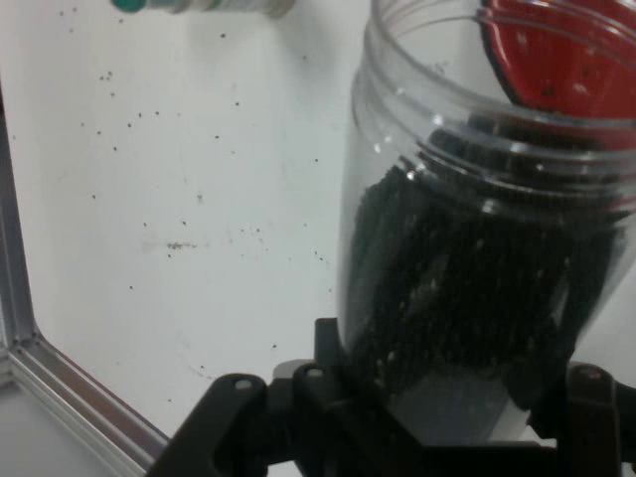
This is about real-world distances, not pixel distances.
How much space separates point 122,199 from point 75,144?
7.8 centimetres

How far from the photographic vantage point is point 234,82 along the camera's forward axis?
15.56 inches

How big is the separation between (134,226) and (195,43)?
18.3 centimetres

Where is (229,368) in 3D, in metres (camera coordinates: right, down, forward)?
(-0.072, 0.106, 0.490)

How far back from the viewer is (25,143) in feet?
2.009

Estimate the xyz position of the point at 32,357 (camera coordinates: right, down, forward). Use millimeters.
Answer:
(-435, 182, 924)

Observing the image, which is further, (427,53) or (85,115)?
(85,115)

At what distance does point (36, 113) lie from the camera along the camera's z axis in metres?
0.580

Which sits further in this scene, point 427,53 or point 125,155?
point 125,155

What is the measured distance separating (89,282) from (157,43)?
0.278 meters

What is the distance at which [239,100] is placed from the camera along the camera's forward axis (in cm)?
39.6

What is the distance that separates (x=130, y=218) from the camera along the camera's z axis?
1.716ft

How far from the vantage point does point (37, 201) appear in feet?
2.075

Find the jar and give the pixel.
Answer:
(478, 259)

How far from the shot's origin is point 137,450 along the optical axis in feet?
2.542

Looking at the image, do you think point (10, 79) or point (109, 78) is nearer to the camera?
point (109, 78)

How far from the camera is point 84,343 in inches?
25.79

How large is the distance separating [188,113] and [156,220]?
0.107m
